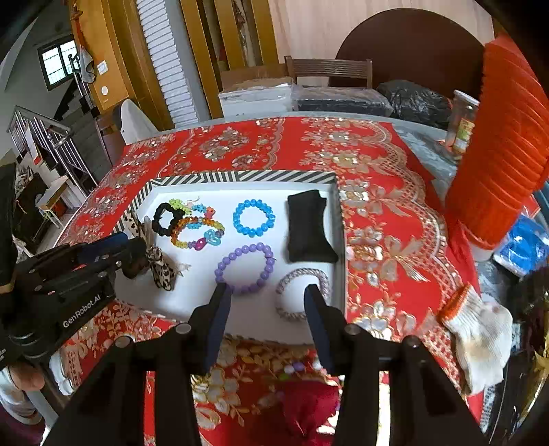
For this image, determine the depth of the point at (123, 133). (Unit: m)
0.969

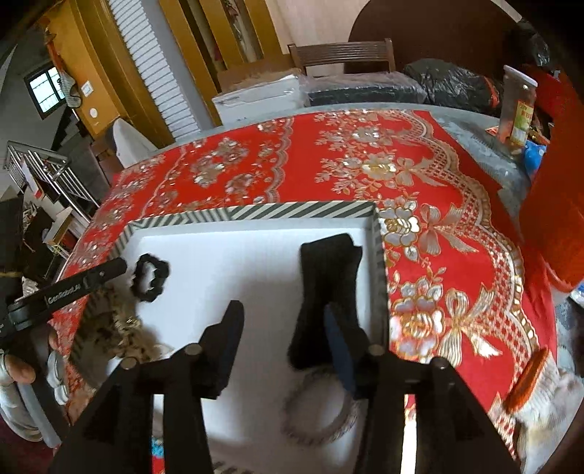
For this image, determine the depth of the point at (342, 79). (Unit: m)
0.503

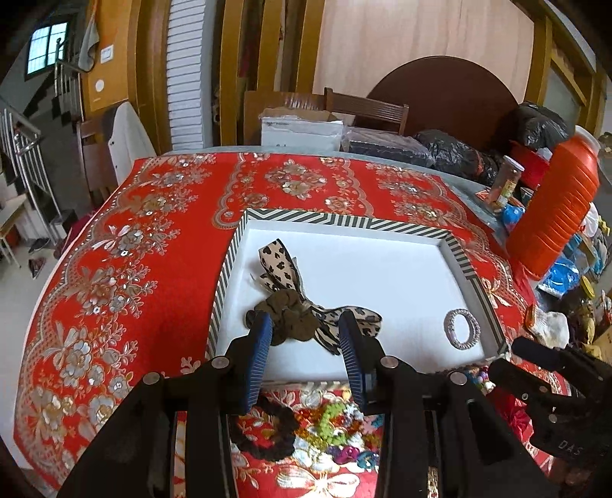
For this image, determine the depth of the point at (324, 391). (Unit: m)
0.194

